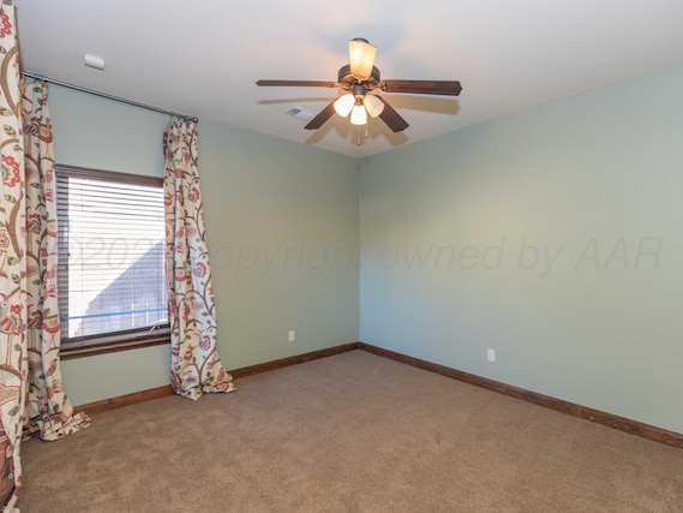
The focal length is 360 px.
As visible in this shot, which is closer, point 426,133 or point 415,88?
point 415,88

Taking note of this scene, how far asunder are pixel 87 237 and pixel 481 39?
329 centimetres

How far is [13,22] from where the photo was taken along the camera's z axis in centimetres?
179

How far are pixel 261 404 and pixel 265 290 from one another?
1.27 meters

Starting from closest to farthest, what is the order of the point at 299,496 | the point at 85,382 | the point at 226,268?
the point at 299,496
the point at 85,382
the point at 226,268

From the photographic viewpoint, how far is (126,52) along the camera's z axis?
247 cm

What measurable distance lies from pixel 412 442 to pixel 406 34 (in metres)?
2.66

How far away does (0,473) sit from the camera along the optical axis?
1691mm

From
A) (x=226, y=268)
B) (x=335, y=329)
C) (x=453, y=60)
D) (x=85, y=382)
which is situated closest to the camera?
(x=453, y=60)

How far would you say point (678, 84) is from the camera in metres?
2.43

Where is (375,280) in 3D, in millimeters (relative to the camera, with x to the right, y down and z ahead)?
(448, 315, 4752)

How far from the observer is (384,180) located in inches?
182

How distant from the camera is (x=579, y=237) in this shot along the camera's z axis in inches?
114

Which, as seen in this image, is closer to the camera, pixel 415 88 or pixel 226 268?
pixel 415 88

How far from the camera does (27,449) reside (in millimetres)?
2506

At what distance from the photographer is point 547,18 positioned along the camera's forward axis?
2.01 m

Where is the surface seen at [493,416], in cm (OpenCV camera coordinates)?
(125, 131, 293)

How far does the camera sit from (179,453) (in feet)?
8.01

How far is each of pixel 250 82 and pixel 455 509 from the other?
3.12 meters

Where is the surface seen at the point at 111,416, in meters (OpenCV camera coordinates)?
(-1.84, 1.28, 2.99)

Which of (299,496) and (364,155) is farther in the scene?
(364,155)

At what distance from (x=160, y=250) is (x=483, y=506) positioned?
125 inches

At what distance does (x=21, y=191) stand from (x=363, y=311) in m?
3.74
